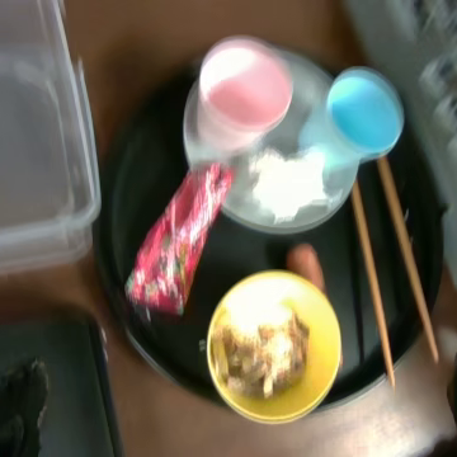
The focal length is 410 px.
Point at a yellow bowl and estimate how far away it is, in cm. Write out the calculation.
Position in the image: (269, 287)
Edge pixels: (274, 271), (274, 423)
Size in the image = 423 − 271 = 152 px
Real size ≈ 12.5 cm
Distance = focal length × real size / size in the image = 410 × 12.5 / 152 = 33.7 cm
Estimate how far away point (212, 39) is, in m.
0.43
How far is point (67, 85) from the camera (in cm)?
28.5
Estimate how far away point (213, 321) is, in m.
0.35
